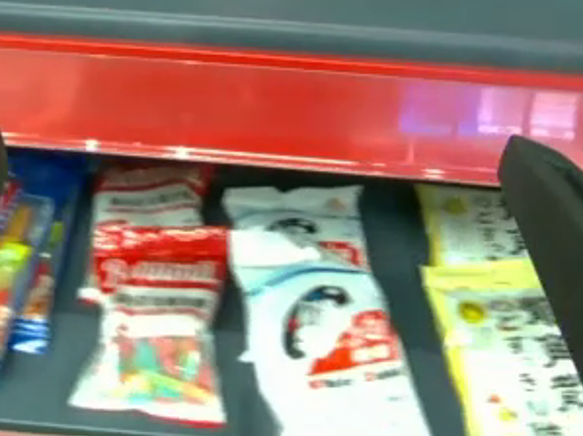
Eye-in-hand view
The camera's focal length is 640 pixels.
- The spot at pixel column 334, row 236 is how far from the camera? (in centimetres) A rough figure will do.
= 64
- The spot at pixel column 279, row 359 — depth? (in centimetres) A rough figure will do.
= 55
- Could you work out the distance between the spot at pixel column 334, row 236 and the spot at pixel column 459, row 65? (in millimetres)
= 427
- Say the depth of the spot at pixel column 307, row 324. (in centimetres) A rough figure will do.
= 55
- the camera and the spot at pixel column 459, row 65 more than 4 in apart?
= Yes
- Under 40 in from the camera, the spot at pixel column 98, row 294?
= Yes
